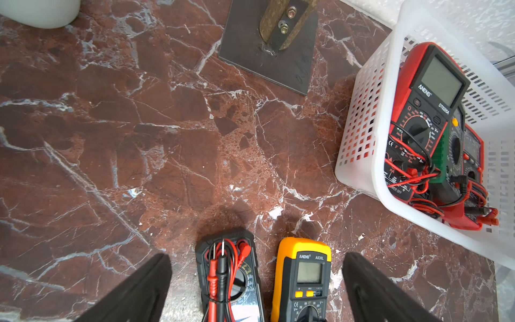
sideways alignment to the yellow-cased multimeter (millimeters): right 57
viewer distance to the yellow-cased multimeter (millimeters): 217
